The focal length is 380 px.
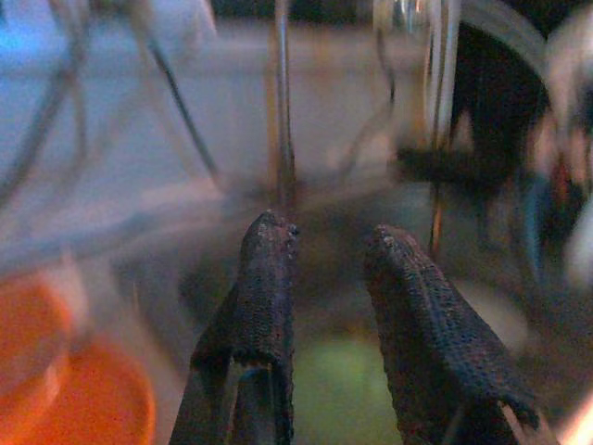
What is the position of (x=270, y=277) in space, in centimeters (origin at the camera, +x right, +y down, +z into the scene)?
(-0.6, 1.0, 7.5)

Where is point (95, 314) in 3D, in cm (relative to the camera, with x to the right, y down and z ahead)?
(-16.8, 7.1, 31.2)

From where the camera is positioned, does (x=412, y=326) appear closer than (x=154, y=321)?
Yes

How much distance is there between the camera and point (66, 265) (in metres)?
0.385

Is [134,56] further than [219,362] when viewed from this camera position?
Yes

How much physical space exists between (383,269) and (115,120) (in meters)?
0.424

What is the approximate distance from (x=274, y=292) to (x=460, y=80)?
66.6 cm

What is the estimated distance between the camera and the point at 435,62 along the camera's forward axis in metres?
0.651

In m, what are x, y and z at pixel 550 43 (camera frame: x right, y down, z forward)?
(0.344, -0.254, 0.507)

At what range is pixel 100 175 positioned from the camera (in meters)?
0.435

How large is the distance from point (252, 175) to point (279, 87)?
0.131 m

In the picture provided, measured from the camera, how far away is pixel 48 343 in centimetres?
24.2

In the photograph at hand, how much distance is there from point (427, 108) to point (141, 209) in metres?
0.533

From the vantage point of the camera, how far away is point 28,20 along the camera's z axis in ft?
1.130

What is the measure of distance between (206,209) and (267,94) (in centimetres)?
18.5

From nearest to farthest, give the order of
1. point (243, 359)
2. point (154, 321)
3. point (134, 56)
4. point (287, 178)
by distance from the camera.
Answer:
point (243, 359)
point (154, 321)
point (134, 56)
point (287, 178)

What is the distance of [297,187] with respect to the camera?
578 millimetres

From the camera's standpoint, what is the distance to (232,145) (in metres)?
0.529

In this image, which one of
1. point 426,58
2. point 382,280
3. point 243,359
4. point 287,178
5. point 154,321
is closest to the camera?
point 243,359

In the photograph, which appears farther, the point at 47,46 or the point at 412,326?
the point at 47,46

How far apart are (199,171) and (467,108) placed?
0.450 m

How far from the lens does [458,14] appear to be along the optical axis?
59.1 cm

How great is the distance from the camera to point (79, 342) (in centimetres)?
26.7
